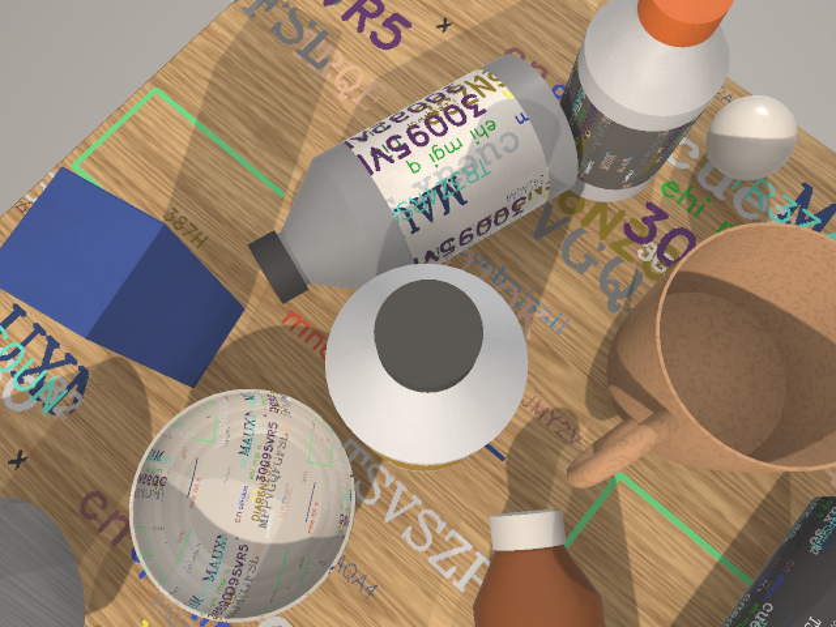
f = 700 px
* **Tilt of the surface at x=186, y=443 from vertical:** 42°
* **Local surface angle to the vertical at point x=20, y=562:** 0°
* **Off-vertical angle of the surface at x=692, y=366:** 90°
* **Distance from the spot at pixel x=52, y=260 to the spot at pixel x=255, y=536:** 15 cm
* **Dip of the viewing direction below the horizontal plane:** 76°
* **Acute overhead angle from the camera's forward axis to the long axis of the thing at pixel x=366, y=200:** 59°
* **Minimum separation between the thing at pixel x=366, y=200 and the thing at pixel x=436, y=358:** 1 cm
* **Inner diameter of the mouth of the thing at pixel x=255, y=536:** 9 cm
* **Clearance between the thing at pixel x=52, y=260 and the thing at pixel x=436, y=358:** 6 cm
